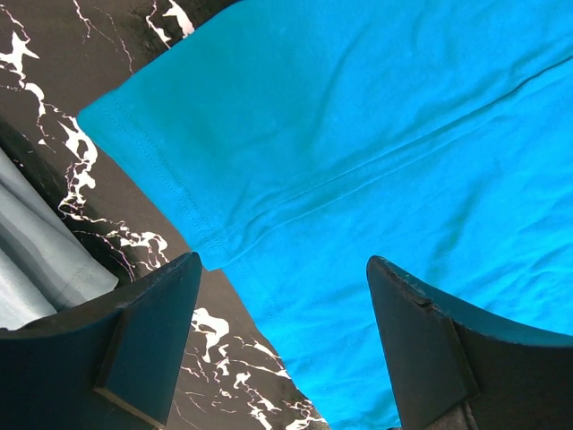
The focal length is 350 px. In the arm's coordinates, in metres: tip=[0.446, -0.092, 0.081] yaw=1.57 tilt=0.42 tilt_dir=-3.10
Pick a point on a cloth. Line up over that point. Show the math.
Cloth: pixel (311, 138)
Going straight down, the gripper lands at: (287, 202)
Offset right in the image ≈ 0.013 m
Offset up in the image ≈ 0.039 m
Image right, in the arm's axes = (cos(yaw), sin(yaw)) = (cos(1.57), sin(1.57)) = (0.001, 1.000)
Image up, in the arm's axes = (-sin(yaw), cos(yaw)) = (-1.000, 0.001)
Move = offset right × image right + offset up × image up = 0.013 × (0.001, 1.000) + 0.039 × (-1.000, 0.001) = (-0.039, 0.013) m
New position = tip + move = (0.446, -0.092) + (-0.039, 0.013) = (0.407, -0.079) m
Distance to move = √((-0.039)² + 0.013²) = 0.041 m
Lined up to begin with (within 0.02 m)? 0.041 ≥ 0.02, so no
